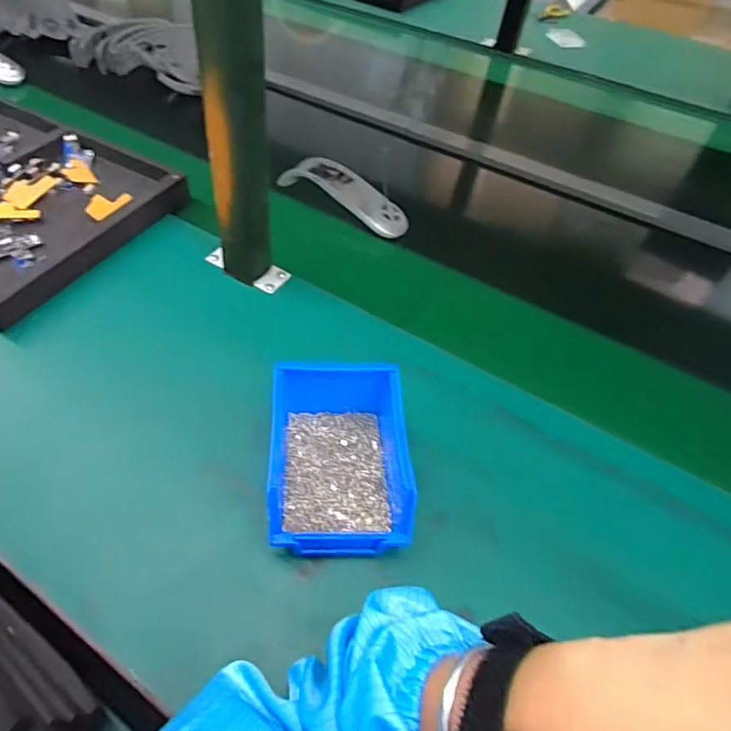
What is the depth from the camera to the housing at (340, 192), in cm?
70.5
